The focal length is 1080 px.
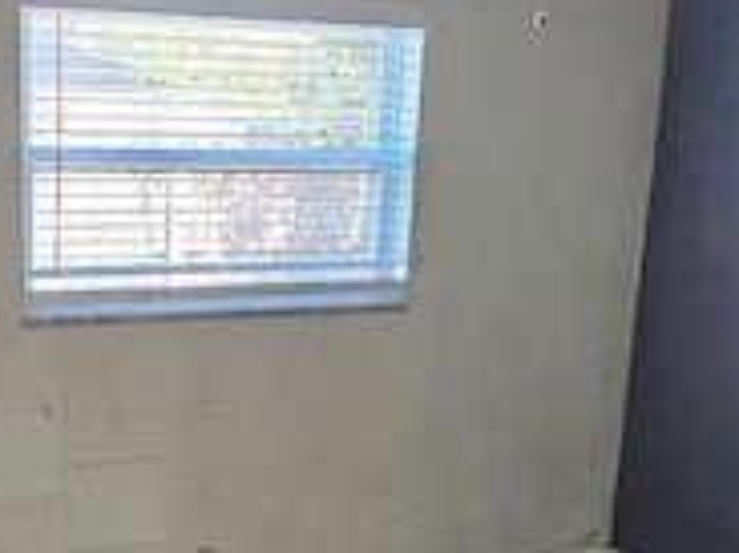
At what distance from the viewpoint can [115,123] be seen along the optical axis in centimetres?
295

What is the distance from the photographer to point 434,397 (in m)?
3.64

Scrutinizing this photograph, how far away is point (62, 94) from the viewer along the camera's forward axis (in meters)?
2.86

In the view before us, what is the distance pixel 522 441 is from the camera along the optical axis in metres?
3.85

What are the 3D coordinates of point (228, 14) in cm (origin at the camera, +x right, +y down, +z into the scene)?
(-42, -73, 309)

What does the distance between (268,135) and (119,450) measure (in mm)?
1030

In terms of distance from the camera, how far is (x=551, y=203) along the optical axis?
3.76m

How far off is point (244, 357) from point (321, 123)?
74cm

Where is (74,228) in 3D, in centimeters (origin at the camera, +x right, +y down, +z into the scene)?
(-83, -14, 294)

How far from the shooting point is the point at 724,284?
145 inches

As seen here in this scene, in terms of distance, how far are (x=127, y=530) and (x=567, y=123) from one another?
192 cm

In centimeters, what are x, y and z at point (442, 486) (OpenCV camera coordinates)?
(22, 71, 371)

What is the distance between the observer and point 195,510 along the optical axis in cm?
322

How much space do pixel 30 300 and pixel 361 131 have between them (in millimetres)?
1161

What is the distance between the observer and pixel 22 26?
2770 mm

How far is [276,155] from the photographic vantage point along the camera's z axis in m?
3.27

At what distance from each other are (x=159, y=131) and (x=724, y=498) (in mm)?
2146

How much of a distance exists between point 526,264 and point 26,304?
169cm
